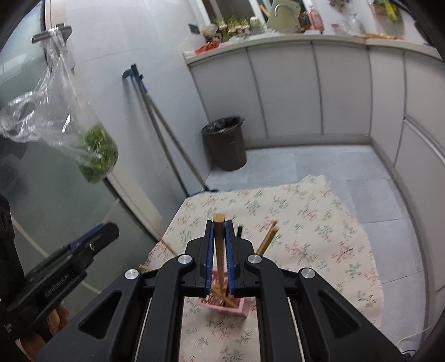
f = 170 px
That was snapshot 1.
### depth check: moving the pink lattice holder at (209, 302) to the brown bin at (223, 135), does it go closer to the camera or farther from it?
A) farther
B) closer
A)

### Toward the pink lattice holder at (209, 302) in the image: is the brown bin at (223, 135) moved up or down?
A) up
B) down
B)

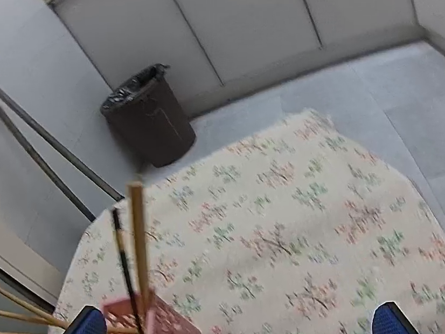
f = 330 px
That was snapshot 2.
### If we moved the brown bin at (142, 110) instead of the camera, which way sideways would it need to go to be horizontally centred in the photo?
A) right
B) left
A)

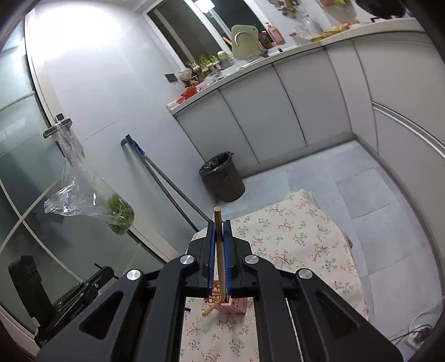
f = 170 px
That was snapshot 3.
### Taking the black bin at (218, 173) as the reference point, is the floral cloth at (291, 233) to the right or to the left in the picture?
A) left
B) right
B)

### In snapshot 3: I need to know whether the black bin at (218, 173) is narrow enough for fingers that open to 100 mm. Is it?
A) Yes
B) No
B)

